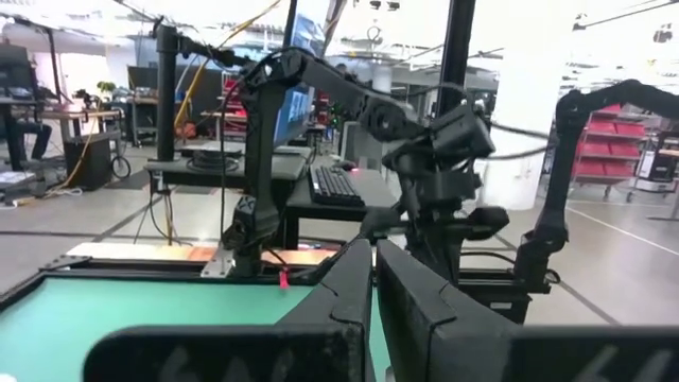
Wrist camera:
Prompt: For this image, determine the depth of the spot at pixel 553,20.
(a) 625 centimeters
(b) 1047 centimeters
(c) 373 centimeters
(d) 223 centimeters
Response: (c) 373 centimeters

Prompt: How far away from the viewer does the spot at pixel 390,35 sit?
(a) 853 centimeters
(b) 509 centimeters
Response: (b) 509 centimeters

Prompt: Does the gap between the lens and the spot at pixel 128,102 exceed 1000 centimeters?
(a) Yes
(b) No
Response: (b) No

